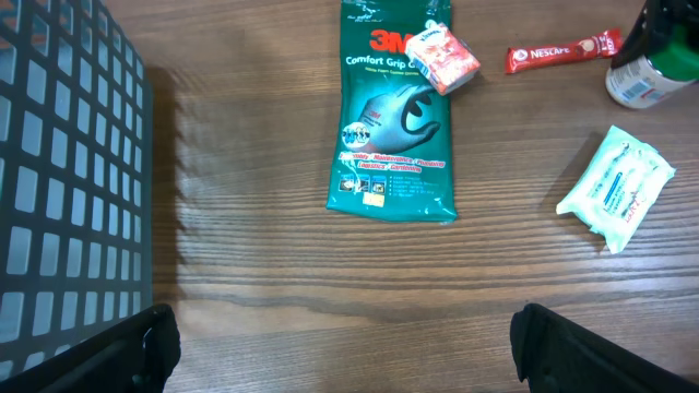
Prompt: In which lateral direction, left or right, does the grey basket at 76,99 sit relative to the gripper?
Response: Left

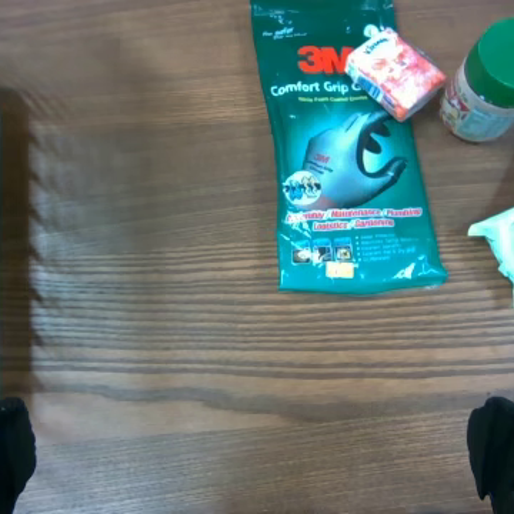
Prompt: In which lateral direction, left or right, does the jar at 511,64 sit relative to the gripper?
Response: Right

